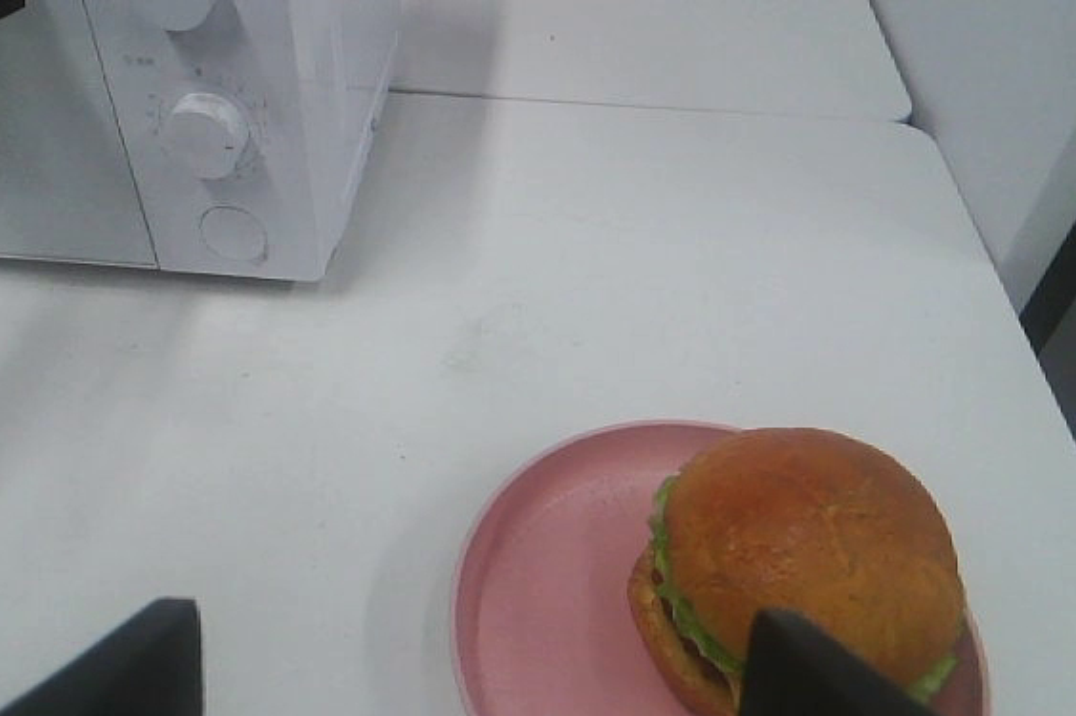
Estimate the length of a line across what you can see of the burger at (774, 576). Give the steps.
Real span ≈ 11.8 cm
Opposite edges: (630, 600), (954, 548)
Span in pixels = √((954 - 630)² + (600 - 548)²) = 328 px
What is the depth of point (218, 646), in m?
0.388
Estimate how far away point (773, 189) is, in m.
0.618
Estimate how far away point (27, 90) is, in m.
0.456
